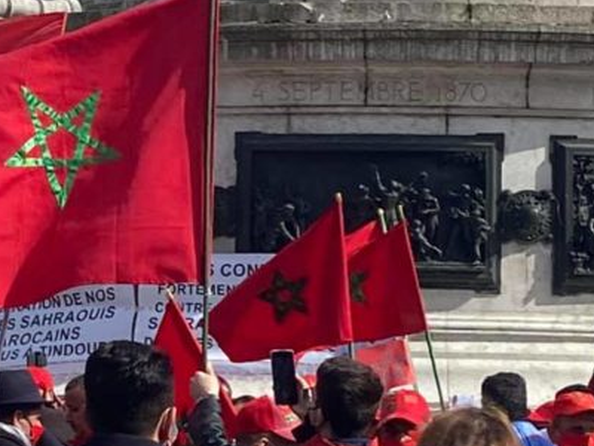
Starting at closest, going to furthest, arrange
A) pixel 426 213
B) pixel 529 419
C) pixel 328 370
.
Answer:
pixel 328 370
pixel 529 419
pixel 426 213

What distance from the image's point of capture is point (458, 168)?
19.6 m

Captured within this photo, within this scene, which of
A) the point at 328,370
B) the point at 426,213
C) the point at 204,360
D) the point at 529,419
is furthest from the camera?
the point at 426,213

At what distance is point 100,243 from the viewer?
1000cm

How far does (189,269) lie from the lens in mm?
10087

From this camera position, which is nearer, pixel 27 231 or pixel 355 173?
pixel 27 231

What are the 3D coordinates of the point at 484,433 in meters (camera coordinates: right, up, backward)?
(0.38, -0.42, -5.13)

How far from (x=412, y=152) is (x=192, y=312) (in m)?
3.07

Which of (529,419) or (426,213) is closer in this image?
(529,419)

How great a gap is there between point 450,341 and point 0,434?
1117 cm

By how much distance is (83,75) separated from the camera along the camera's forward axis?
1037 cm

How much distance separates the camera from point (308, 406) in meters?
9.24

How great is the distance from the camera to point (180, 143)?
10207mm

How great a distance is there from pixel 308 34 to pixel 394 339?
593 centimetres

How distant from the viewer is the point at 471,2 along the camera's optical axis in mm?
19953

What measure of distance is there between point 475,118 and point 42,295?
397 inches

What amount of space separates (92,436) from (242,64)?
45.1 ft

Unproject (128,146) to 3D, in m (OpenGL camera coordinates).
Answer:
(-0.68, 0.31, -10.22)

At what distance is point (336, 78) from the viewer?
64.9ft

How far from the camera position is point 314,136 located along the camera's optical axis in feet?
64.6

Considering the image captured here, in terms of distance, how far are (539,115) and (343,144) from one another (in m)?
1.54

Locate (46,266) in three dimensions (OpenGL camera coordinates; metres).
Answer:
(-0.99, -0.17, -10.04)

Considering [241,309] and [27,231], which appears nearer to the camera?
[27,231]
